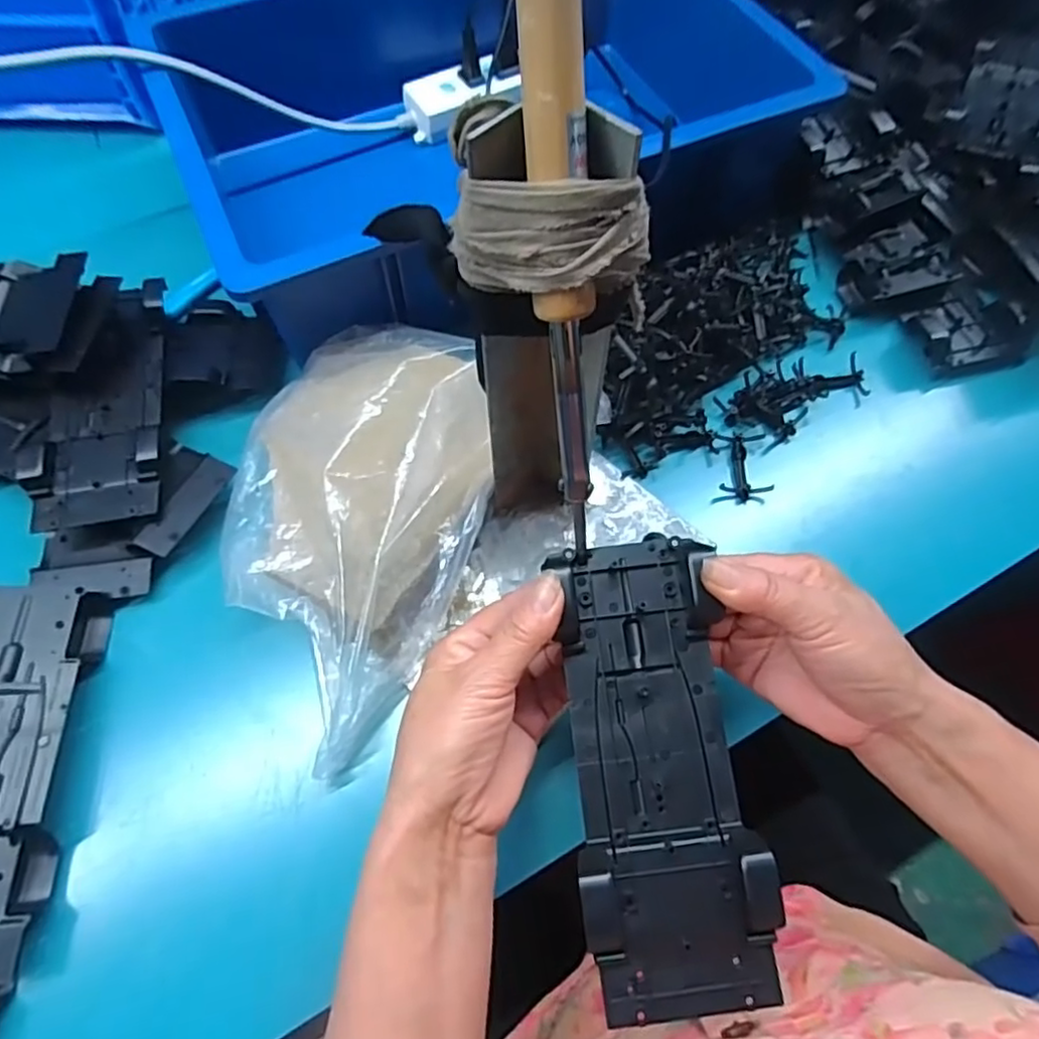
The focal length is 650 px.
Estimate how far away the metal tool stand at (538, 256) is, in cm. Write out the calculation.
Endpoints: (517, 104), (517, 512)
True size: about 19.8 cm
Size in pixels = 512 - 104 = 408 px
Distance = focal length * true size / size in pixels = 650 * 19.8 / 408 = 31.5 cm
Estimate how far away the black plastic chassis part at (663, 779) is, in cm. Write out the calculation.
Endpoints: (634, 542), (698, 1016)
True size: about 20.7 cm
Size in pixels = sqrt((698 - 634)^2 + (1016 - 542)^2) = 478 px
Distance = focal length * true size / size in pixels = 650 * 20.7 / 478 = 28.1 cm
